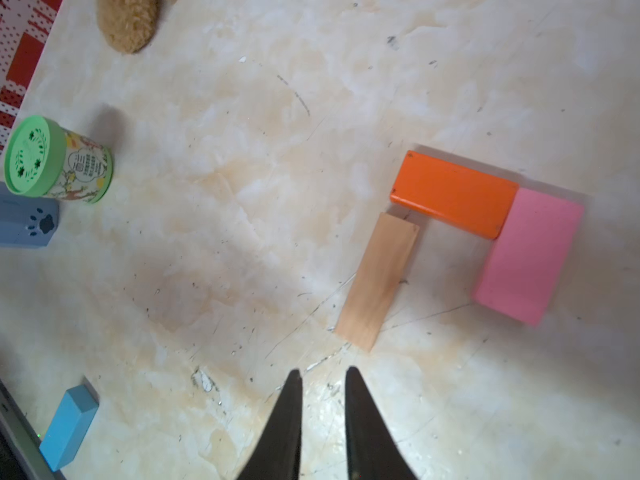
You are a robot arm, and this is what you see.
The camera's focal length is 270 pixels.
As for the pink block seen at (x=528, y=254) and the mid-blue rectangular block seen at (x=77, y=409), the farther away is the mid-blue rectangular block.
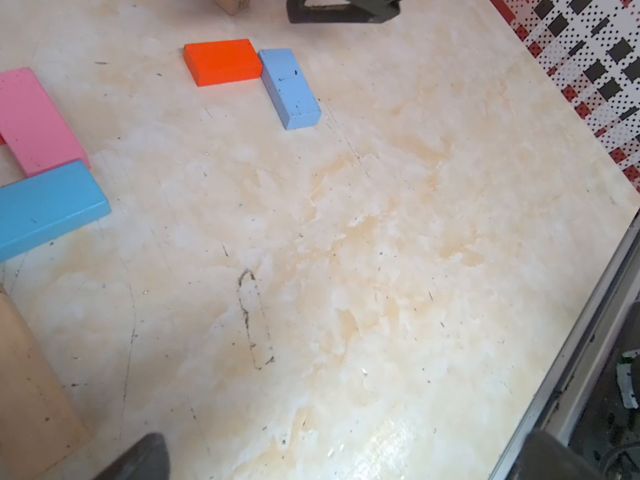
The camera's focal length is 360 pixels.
As for the light blue block seen at (x=42, y=207) and the orange block seen at (x=225, y=61), the farther away is the orange block.
